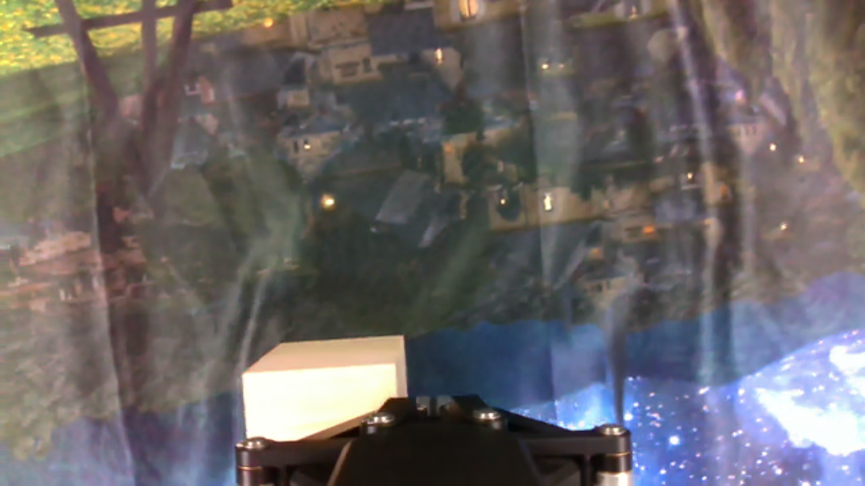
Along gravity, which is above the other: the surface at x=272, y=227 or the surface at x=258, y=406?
the surface at x=258, y=406
